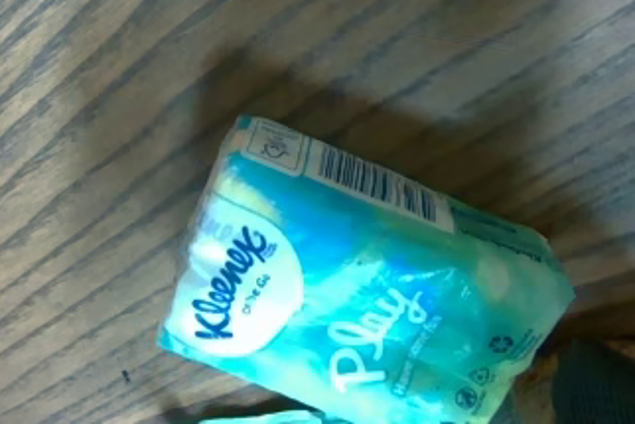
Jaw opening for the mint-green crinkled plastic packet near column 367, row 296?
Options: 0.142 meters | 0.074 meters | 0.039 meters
0.074 meters
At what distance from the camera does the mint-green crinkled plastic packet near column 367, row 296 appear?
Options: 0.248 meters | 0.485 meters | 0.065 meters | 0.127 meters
0.127 meters
